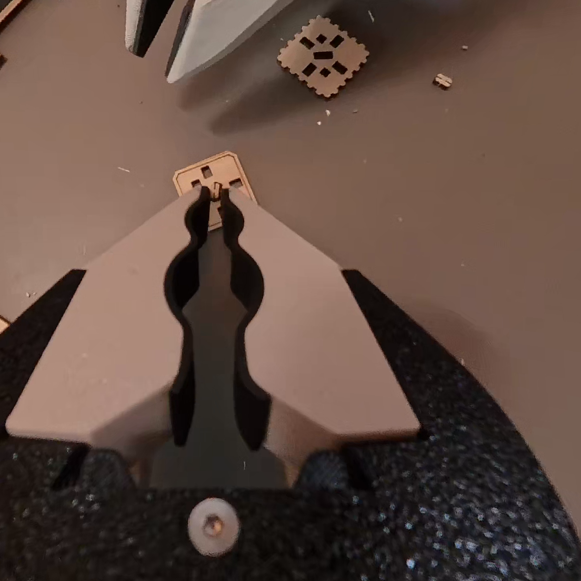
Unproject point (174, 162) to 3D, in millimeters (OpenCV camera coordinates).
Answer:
(-44, -49, 150)

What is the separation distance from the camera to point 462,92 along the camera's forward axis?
0.168 meters

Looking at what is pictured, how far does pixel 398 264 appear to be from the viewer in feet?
0.524

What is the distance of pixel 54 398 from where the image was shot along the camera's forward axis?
66mm

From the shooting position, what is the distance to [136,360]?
0.242 ft

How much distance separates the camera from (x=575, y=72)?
175mm

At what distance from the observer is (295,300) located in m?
0.091

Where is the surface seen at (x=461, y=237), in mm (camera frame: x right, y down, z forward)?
(59, -21, 164)

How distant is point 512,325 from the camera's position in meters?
0.164

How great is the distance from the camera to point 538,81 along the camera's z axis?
0.567 feet

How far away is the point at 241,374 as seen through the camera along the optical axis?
0.257 feet

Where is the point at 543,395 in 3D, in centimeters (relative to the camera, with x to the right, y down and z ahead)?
(8.0, 3.2, 16.4)
